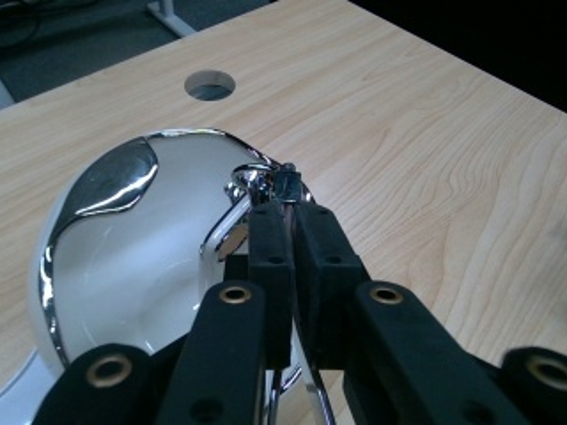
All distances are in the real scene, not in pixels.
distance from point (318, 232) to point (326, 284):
0.02 metres.
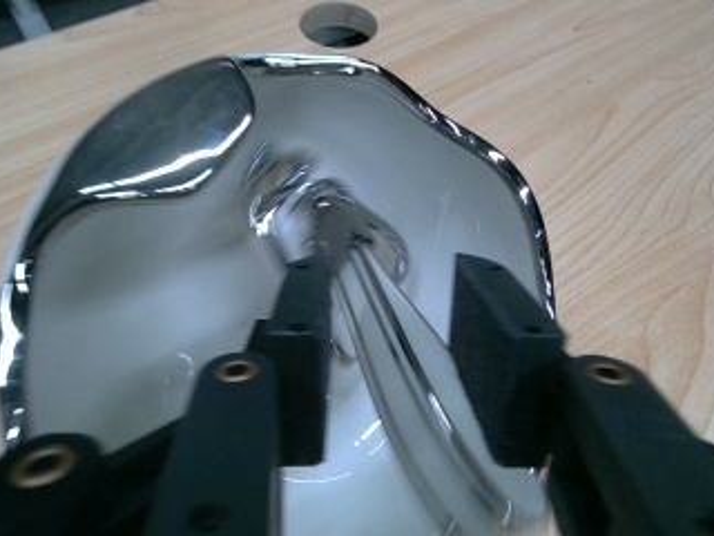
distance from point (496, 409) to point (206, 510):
0.05 metres.
